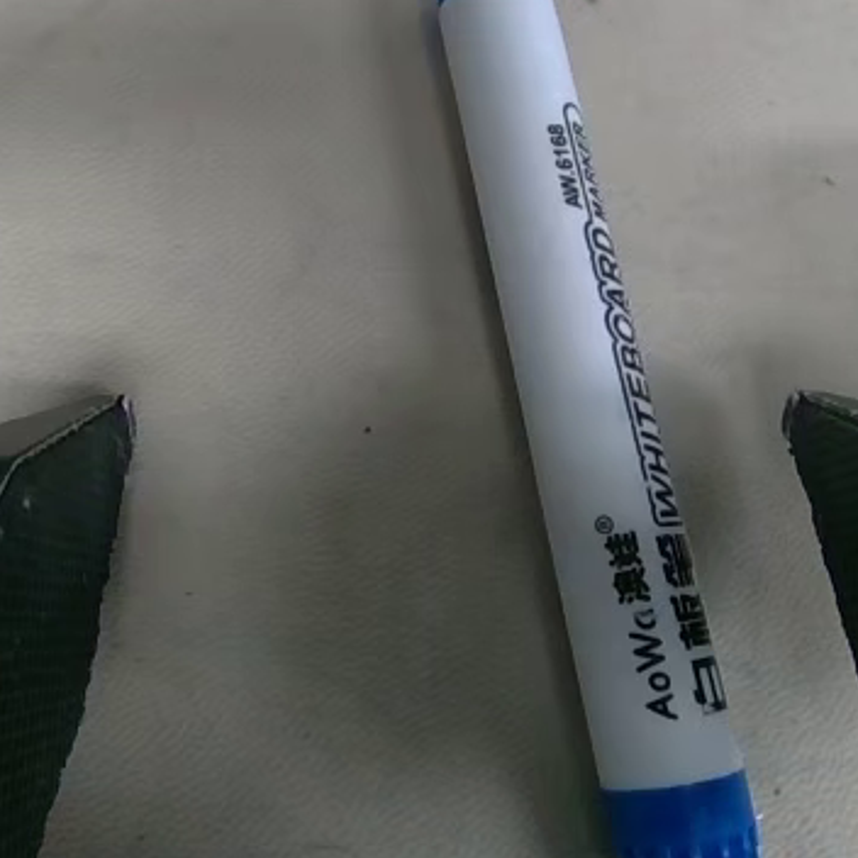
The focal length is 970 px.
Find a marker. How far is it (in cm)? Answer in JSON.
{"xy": [666, 754], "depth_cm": 8.8}
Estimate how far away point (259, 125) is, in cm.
12.0
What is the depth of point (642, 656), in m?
0.090
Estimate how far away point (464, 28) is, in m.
0.113
